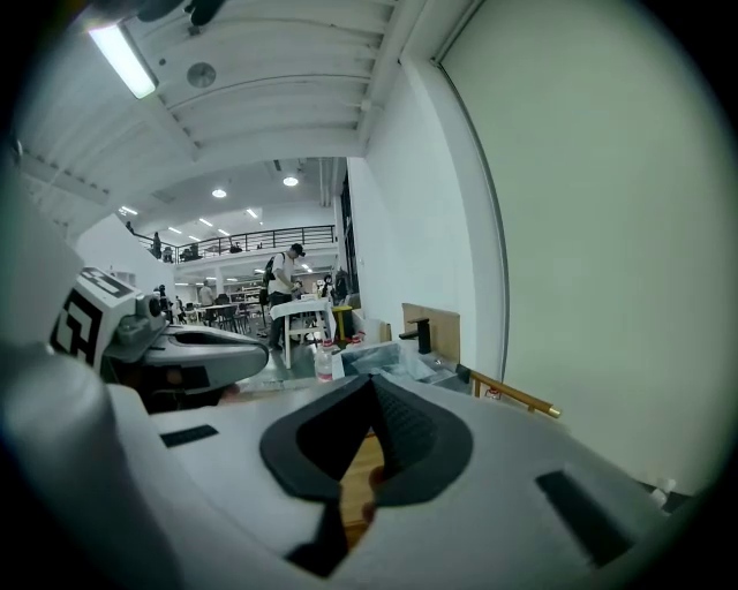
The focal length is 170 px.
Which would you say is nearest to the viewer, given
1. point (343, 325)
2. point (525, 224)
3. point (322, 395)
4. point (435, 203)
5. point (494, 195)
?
point (322, 395)

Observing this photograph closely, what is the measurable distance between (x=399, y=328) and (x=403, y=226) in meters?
0.816

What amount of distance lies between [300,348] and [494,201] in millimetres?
2858

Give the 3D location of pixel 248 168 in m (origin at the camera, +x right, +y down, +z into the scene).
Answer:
(-3.987, -3.901, 4.279)

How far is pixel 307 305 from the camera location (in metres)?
1.836

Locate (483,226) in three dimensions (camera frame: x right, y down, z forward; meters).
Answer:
(0.454, -0.247, 0.599)

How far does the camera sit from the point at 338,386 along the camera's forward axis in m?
0.091

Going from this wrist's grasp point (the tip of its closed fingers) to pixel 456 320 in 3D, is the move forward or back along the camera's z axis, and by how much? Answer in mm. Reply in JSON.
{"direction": "forward", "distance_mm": 586}

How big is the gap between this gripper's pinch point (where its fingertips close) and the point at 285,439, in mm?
70

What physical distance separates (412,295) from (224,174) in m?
6.886

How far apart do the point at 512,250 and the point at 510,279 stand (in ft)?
0.382

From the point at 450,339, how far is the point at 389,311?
923mm

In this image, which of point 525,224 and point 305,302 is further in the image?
point 305,302

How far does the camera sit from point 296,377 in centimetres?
163.7

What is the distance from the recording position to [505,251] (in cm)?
59.5

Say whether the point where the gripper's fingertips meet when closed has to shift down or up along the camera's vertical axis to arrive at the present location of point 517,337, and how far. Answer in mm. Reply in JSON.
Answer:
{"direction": "down", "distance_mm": 147}

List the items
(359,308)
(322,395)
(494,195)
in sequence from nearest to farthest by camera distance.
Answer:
(322,395) < (494,195) < (359,308)

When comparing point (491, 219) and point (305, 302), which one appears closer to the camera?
point (491, 219)

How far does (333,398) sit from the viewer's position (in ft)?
0.243

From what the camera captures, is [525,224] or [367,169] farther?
[367,169]

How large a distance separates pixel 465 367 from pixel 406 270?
0.744 metres

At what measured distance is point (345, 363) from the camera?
36.61 inches

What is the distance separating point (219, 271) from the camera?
474.1cm

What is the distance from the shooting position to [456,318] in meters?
0.691

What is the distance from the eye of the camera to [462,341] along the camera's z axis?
0.663m

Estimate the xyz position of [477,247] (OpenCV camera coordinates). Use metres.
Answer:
(0.413, -0.156, 0.592)

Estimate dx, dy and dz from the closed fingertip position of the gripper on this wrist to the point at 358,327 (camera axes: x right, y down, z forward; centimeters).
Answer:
(-17.1, 52.5, 234.0)
